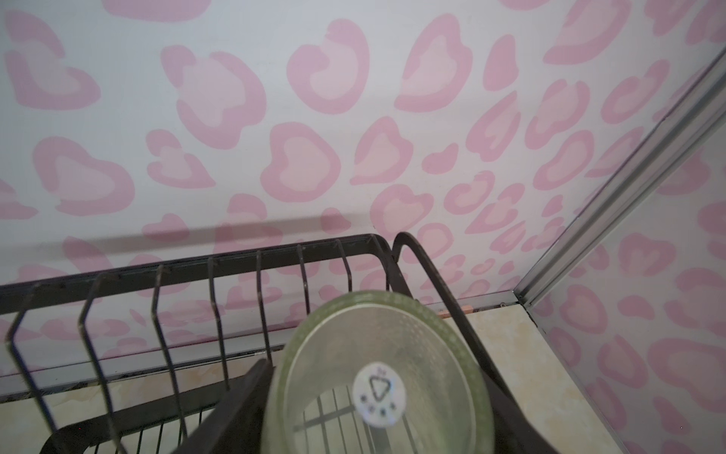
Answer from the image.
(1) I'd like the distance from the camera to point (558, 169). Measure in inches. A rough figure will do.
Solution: 12 in
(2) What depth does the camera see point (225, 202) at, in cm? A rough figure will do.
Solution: 23 cm
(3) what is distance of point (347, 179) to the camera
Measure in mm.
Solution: 244 mm
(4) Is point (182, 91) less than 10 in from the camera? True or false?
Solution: true
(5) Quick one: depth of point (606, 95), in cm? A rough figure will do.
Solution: 25 cm
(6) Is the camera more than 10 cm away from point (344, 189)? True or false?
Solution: true
